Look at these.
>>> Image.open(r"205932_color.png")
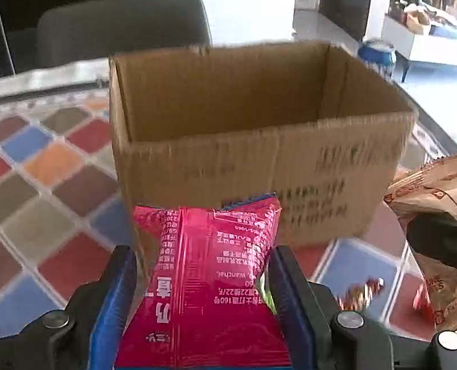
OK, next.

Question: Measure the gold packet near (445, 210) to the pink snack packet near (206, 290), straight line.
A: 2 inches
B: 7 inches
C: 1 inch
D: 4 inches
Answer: D: 4 inches

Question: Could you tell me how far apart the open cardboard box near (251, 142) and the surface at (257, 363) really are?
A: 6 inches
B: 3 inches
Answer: A: 6 inches

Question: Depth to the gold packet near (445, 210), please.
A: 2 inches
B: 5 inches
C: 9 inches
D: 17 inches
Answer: B: 5 inches

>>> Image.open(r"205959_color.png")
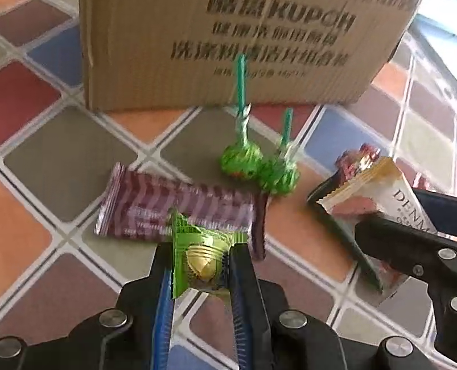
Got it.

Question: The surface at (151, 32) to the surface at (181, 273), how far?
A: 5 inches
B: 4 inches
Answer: A: 5 inches

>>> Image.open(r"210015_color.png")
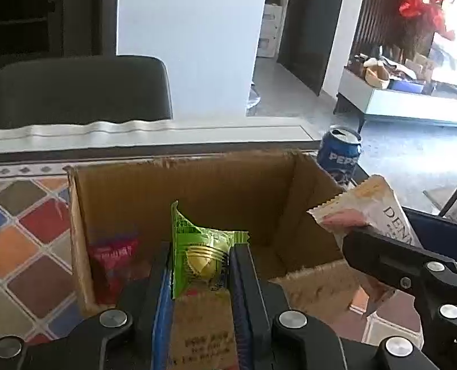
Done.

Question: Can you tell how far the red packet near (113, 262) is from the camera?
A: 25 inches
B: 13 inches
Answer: B: 13 inches

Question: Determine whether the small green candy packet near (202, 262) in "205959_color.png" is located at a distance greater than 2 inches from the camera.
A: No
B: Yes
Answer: B: Yes

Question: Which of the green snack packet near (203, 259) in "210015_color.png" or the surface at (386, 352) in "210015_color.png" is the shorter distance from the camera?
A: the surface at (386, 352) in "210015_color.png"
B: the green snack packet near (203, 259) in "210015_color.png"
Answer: A: the surface at (386, 352) in "210015_color.png"

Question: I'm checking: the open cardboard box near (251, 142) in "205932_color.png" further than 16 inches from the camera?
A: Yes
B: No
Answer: B: No

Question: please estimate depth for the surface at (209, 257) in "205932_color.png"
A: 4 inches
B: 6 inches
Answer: A: 4 inches

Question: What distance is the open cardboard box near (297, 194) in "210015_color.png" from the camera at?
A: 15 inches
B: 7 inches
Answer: A: 15 inches

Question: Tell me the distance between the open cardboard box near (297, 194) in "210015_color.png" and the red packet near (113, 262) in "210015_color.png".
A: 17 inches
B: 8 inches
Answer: B: 8 inches

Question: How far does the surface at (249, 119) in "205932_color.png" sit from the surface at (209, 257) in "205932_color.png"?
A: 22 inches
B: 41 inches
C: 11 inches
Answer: C: 11 inches

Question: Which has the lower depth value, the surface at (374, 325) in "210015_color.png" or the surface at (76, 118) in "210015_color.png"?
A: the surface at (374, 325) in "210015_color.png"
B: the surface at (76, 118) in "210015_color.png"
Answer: A: the surface at (374, 325) in "210015_color.png"

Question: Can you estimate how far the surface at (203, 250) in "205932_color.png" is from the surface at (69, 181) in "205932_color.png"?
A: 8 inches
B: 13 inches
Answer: B: 13 inches

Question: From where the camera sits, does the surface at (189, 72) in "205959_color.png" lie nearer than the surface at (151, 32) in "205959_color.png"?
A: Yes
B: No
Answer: B: No

